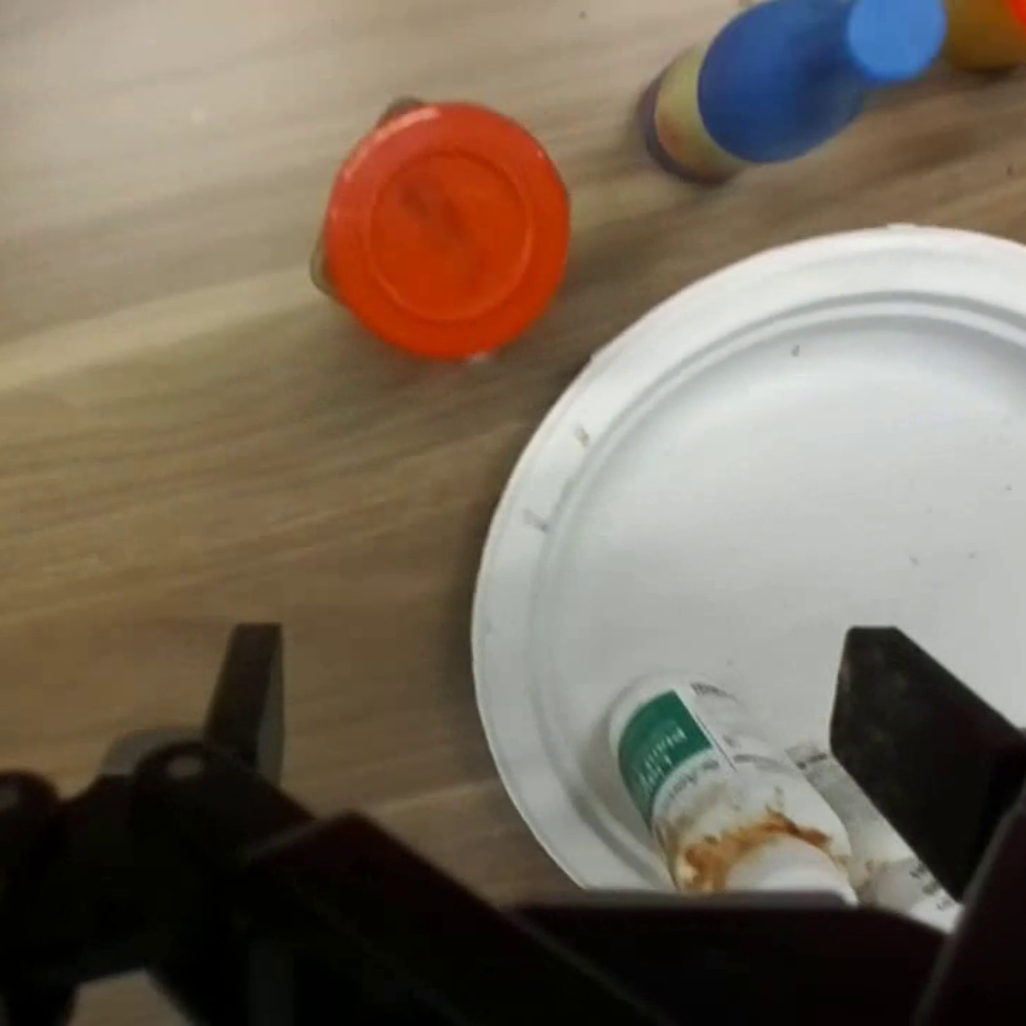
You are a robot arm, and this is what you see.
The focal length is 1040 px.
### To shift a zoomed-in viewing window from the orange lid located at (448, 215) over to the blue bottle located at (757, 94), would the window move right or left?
Right.

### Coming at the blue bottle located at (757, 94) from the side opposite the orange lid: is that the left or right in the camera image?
Right.

